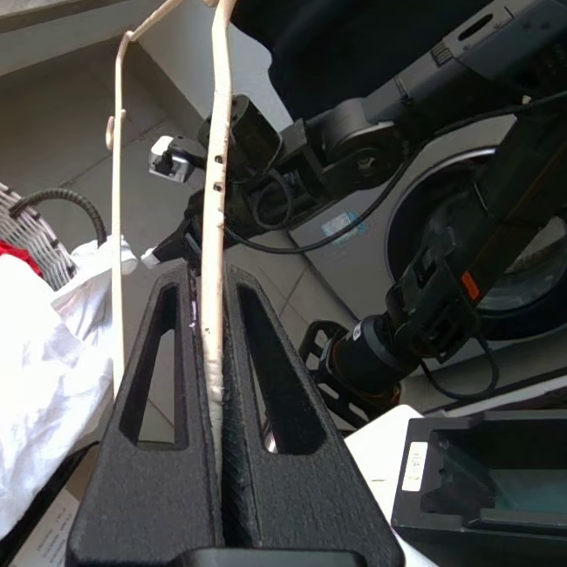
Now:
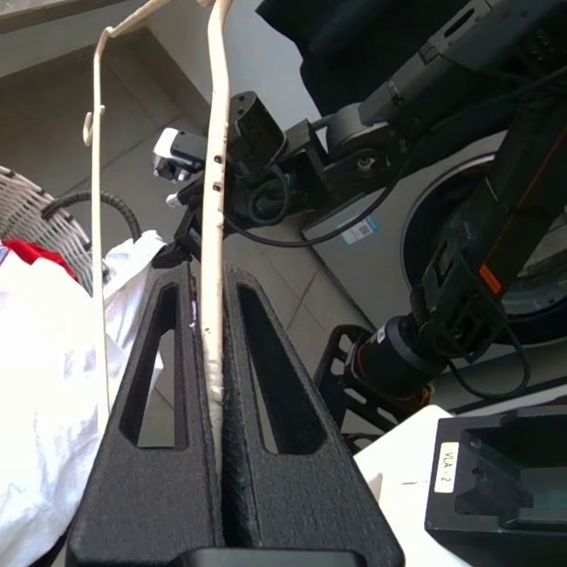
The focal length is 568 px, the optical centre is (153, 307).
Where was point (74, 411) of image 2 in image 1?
[31, 399]
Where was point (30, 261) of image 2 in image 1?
out of view
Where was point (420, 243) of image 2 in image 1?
[404, 241]
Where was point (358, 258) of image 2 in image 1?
[343, 257]
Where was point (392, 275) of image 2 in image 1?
[377, 273]
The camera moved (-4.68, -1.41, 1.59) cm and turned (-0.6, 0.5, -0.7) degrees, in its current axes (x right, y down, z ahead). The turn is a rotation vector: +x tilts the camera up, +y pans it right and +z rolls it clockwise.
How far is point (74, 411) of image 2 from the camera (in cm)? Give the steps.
In image 1: (31, 399)
Lens distortion: small
With the camera's turn undone = (31, 399) rotated by (0.6, -0.5, 0.7) degrees = (25, 392)
Disparity in x = 25 - 74 = -49 px
Pixels from centre = 25 - 153 = -128 px
Depth = (focal length * move right - pixels from centre * move ahead) / disparity = (568 * (-4.68) - (-128) * 1.59) / (-49) = (-2658.24 - (-203.52)) / (-49) = -2454.72 / (-49) = 50.1 cm
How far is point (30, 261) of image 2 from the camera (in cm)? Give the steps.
In image 1: out of view, so can't triangulate
Estimated depth ≈ 62.7 cm
